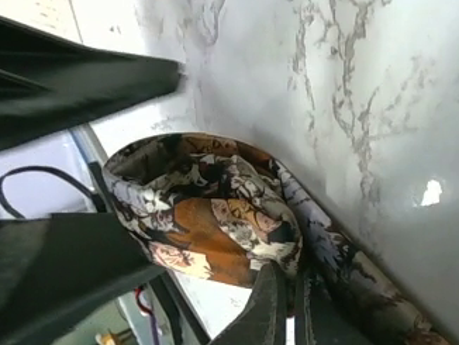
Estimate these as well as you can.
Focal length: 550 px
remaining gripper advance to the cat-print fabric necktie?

1.2 centimetres

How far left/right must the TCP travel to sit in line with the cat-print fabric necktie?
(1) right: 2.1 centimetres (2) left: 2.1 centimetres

2

